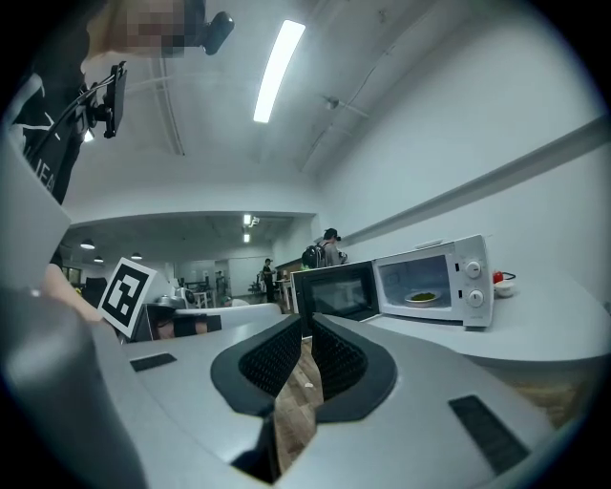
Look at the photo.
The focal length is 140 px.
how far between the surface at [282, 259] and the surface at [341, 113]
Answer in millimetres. 3958 millimetres
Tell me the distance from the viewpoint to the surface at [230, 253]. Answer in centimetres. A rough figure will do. 452 centimetres
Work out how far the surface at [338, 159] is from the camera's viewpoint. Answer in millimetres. 2430 millimetres
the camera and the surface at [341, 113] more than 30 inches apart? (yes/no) yes
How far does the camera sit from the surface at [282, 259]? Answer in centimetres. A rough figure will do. 453 centimetres
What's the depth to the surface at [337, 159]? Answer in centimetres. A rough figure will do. 246 centimetres
